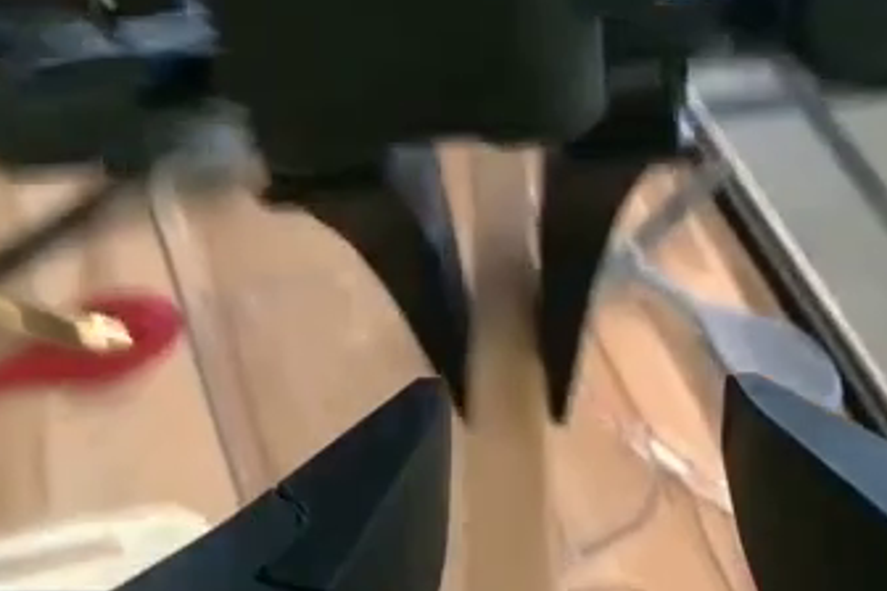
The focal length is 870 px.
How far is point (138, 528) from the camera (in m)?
0.35
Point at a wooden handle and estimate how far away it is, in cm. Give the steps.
Pixel: (505, 420)
Edge pixels: (468, 418), (547, 415)
Size in pixels = sqrt((547 - 468)^2 + (418 - 415)^2) = 79 px
True size ≈ 1.7 cm
Depth = focal length * true size / size in pixels = 870 * 1.7 / 79 = 18.7 cm
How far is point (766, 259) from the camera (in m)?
0.60
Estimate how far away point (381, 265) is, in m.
0.18
